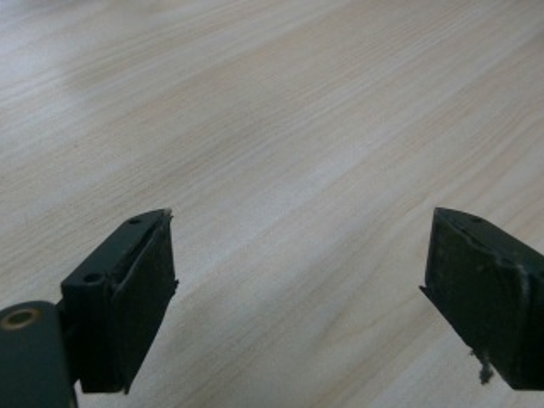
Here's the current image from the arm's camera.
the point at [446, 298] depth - 8.8 centimeters
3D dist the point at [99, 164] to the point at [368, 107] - 11.7 centimeters
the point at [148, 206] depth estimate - 13.6 centimeters
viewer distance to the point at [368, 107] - 16.9 centimeters
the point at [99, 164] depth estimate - 14.3 centimeters
